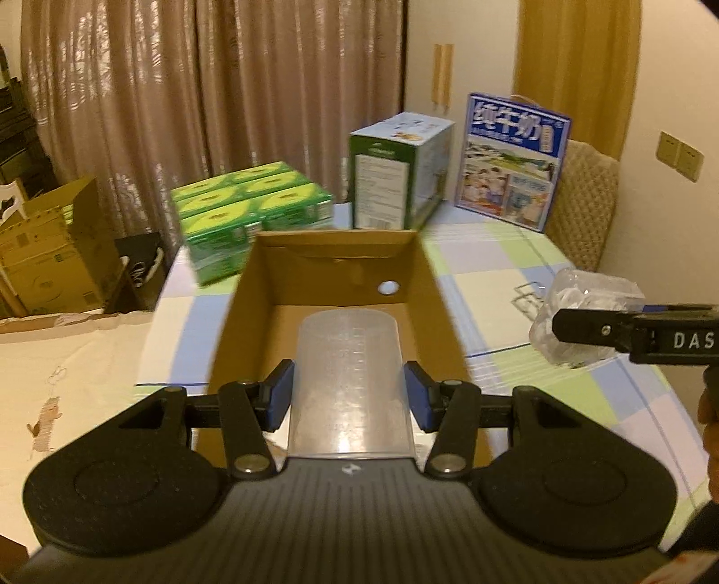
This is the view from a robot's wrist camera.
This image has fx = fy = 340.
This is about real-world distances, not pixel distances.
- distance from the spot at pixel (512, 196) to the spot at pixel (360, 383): 71 centimeters
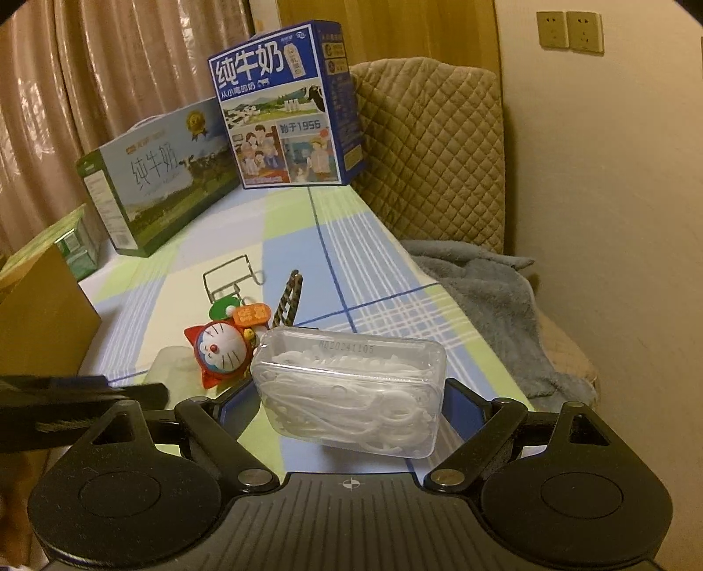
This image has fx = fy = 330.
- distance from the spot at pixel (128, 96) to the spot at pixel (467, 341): 160 centimeters
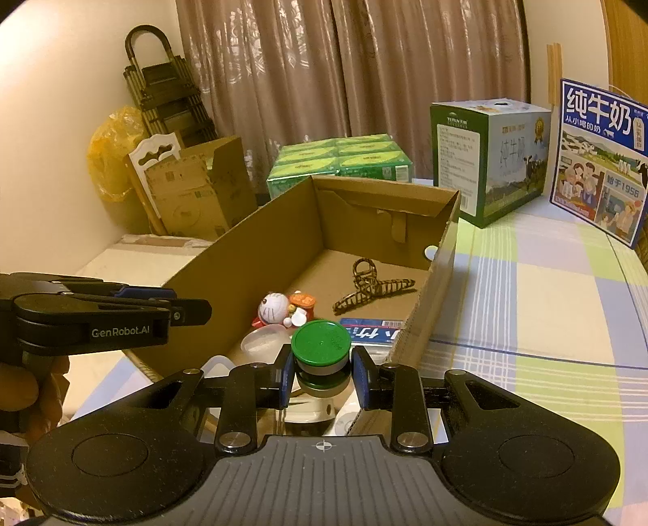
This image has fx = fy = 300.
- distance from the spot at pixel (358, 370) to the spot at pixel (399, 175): 47 centimeters
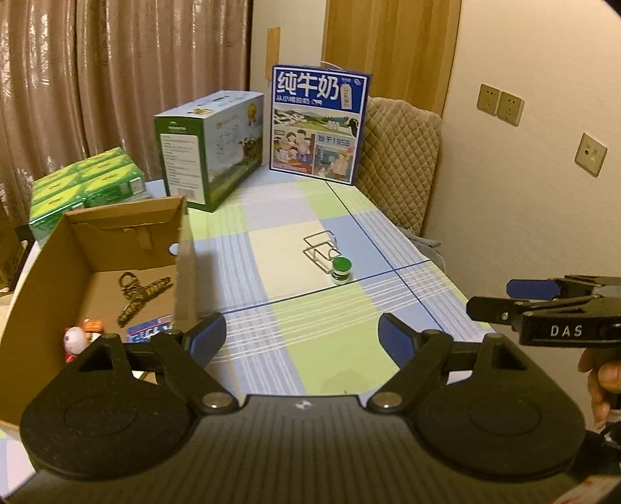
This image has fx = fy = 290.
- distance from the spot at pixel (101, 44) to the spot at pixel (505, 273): 192 centimeters
